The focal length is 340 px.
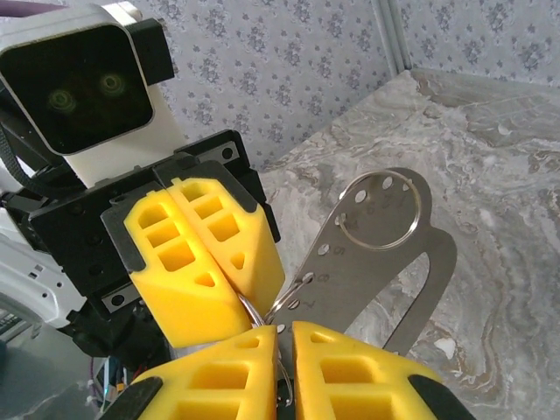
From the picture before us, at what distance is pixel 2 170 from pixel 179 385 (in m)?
0.292

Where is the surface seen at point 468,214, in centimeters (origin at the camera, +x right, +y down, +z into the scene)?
(24.6, 0.6, 44.5)

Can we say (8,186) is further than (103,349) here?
No

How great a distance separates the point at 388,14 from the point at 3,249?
0.833m

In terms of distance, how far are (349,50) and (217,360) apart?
2.755ft

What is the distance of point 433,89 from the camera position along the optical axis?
0.690 metres

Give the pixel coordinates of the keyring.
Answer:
[418,215]

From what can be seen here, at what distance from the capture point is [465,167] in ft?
1.657

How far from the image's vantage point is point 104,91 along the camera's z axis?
0.128 m

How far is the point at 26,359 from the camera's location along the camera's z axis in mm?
663

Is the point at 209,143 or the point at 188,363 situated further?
the point at 209,143

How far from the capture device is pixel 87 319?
1.390 feet

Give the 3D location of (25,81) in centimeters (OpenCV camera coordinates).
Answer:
(-8.4, -4.2, 11.1)

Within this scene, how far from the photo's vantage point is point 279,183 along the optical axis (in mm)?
701

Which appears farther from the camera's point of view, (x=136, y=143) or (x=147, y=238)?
(x=136, y=143)

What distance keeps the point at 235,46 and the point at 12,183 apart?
533mm

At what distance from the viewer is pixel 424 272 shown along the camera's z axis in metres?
0.416

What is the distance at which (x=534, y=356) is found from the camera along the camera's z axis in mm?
309
